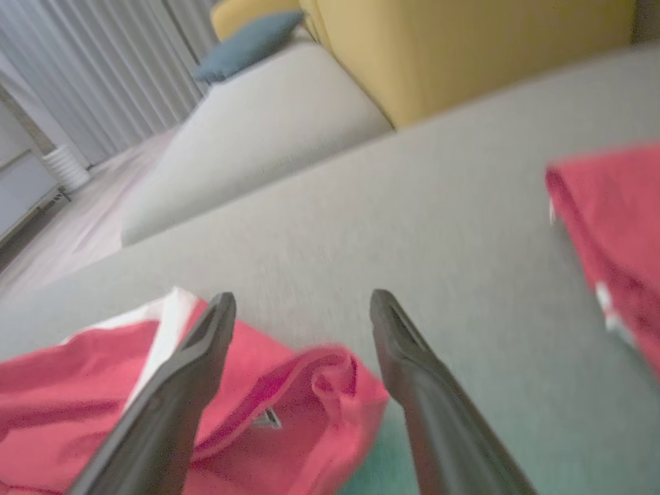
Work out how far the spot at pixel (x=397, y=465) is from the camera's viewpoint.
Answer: 5.3 inches.
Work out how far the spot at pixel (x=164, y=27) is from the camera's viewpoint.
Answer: 121.5 inches.
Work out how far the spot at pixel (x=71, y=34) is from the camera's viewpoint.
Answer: 118.1 inches.
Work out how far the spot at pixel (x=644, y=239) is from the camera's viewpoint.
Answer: 5.3 inches.
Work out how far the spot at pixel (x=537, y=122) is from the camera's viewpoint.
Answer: 11.7 inches.
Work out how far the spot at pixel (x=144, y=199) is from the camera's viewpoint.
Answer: 25.9 inches.
